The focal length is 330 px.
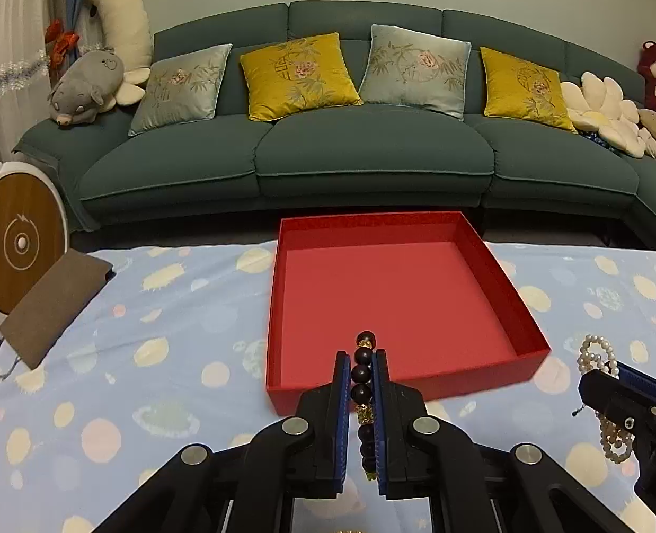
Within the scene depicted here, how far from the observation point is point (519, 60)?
1056 millimetres

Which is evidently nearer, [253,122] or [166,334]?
[166,334]

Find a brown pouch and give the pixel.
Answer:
[52, 303]

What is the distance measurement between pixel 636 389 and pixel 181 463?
17.4cm

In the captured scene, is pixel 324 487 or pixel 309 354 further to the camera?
pixel 309 354

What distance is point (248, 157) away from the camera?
896 millimetres

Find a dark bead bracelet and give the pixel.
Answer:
(364,392)

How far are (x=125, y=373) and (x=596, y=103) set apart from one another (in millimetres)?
1877

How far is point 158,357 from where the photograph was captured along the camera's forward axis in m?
0.306

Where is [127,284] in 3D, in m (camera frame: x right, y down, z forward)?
(-0.285, 0.021, 0.402)

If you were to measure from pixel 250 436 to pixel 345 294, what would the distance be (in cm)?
18.7

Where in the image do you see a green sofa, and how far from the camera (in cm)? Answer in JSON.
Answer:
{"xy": [363, 158], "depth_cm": 86.7}

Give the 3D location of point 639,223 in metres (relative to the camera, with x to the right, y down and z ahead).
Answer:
(1.201, -0.190, 0.842)

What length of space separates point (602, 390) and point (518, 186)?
939mm

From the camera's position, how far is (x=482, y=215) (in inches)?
41.35

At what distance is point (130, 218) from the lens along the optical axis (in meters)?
1.018

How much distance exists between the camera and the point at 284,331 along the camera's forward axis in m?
0.329

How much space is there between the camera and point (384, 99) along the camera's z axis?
1137mm

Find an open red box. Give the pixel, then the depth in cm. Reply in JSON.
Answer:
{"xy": [532, 344], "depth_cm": 25.7}

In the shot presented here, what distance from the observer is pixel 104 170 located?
91.8 centimetres

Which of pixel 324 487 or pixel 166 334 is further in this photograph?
pixel 166 334
